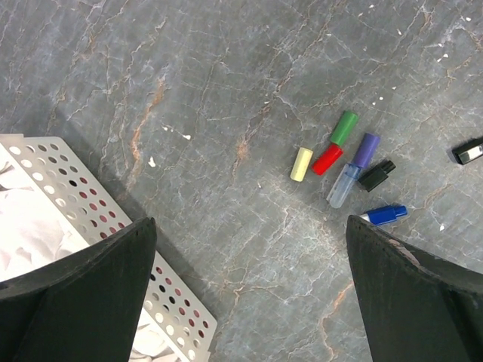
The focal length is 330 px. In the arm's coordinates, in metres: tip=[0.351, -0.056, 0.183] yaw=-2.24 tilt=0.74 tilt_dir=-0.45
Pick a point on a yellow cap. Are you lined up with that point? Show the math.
Yellow cap: pixel (303, 158)
Going straight down, the gripper lands at: (286, 172)
Offset right in the picture ≈ 0.017 m
Offset up in the picture ≈ 0.014 m
Picture right, in the arm's axes = (cos(yaw), sin(yaw)) = (cos(-2.24), sin(-2.24)) = (-0.620, -0.784)
Picture up, in the arm's axes = (-sin(yaw), cos(yaw)) = (0.784, -0.620)
Move = offset right × picture right + offset up × picture up = 0.017 × (-0.620, -0.784) + 0.014 × (0.784, -0.620) = (0.000, -0.022) m
Target = tip + move = (0.351, -0.056) + (0.000, -0.022) = (0.351, -0.078) m
Distance to move = √(0.000² + (-0.022)²) = 0.022 m
Lined up (within 0.02 m)? 0.022 ≥ 0.02, so no
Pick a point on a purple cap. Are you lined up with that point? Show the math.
Purple cap: pixel (370, 142)
Going straight down, the gripper lands at: (286, 172)
Offset right in the picture ≈ 0.075 m
Offset up in the picture ≈ 0.029 m
Picture right, in the arm's axes = (cos(yaw), sin(yaw)) = (cos(-2.24), sin(-2.24)) = (-0.620, -0.784)
Picture up, in the arm's axes = (-sin(yaw), cos(yaw)) = (0.784, -0.620)
Move = offset right × picture right + offset up × picture up = 0.075 × (-0.620, -0.784) + 0.029 × (0.784, -0.620) = (-0.024, -0.077) m
Target = tip + move = (0.351, -0.056) + (-0.024, -0.077) = (0.327, -0.133) m
Distance to move = √((-0.024)² + (-0.077)²) = 0.081 m
Lined up (within 0.02 m)? 0.081 ≥ 0.02, so no
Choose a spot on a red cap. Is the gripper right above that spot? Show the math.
Red cap: pixel (332, 154)
Going straight down, the gripper lands at: (286, 172)
Offset right in the picture ≈ 0.043 m
Offset up in the picture ≈ 0.019 m
Picture right, in the arm's axes = (cos(yaw), sin(yaw)) = (cos(-2.24), sin(-2.24)) = (-0.620, -0.784)
Picture up, in the arm's axes = (-sin(yaw), cos(yaw)) = (0.784, -0.620)
Move = offset right × picture right + offset up × picture up = 0.043 × (-0.620, -0.784) + 0.019 × (0.784, -0.620) = (-0.012, -0.045) m
Target = tip + move = (0.351, -0.056) + (-0.012, -0.045) = (0.339, -0.101) m
Distance to move = √((-0.012)² + (-0.045)²) = 0.047 m
Lined up (within 0.02 m)? 0.047 ≥ 0.02, so no
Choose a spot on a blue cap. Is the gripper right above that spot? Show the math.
Blue cap: pixel (383, 215)
Going straight down, the gripper lands at: (286, 172)
Offset right in the picture ≈ 0.090 m
Offset up in the picture ≈ -0.037 m
Picture right, in the arm's axes = (cos(yaw), sin(yaw)) = (cos(-2.24), sin(-2.24)) = (-0.620, -0.784)
Picture up, in the arm's axes = (-sin(yaw), cos(yaw)) = (0.784, -0.620)
Move = offset right × picture right + offset up × picture up = 0.090 × (-0.620, -0.784) + (-0.037) × (0.784, -0.620) = (-0.085, -0.048) m
Target = tip + move = (0.351, -0.056) + (-0.085, -0.048) = (0.266, -0.104) m
Distance to move = √((-0.085)² + (-0.048)²) = 0.098 m
Lined up (within 0.02 m)? 0.098 ≥ 0.02, so no
